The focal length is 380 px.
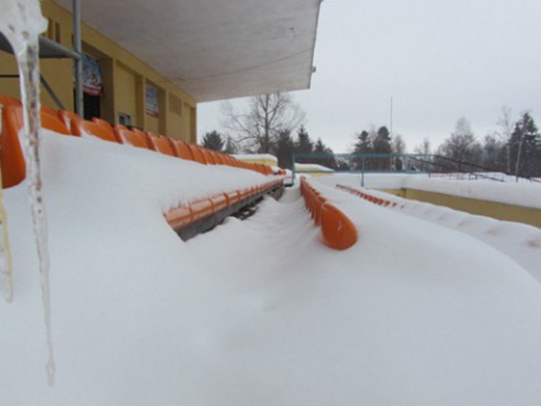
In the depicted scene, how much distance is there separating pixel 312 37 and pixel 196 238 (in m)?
8.63

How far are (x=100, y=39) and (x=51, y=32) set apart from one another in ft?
5.28

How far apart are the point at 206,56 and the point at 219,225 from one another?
8163 mm

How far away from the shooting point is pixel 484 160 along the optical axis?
4271 cm

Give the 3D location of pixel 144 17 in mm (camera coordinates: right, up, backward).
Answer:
(-2473, 3629, -7223)

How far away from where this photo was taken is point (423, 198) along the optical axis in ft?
33.8

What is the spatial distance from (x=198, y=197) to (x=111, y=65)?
25.1ft

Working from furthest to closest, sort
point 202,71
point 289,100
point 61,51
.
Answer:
point 289,100 → point 202,71 → point 61,51

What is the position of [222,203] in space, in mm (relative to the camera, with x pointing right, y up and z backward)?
(-338, 0, -2616)

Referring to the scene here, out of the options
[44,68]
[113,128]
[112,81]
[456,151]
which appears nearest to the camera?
[113,128]

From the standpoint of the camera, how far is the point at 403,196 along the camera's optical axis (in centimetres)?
1230

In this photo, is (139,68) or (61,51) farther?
(139,68)

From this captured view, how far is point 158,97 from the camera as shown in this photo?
11.4 metres

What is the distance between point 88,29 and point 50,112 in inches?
240

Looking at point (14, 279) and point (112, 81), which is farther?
point (112, 81)

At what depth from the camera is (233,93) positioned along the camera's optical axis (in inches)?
581

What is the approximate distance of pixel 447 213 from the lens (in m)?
4.00

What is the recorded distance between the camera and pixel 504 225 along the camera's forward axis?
3144 millimetres

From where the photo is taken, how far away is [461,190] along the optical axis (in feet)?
24.3

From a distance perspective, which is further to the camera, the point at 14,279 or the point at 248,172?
the point at 248,172

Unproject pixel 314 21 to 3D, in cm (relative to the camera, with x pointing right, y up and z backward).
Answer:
(95, 401, -840)

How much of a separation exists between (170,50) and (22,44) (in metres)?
9.62

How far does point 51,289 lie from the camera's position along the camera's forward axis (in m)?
0.78
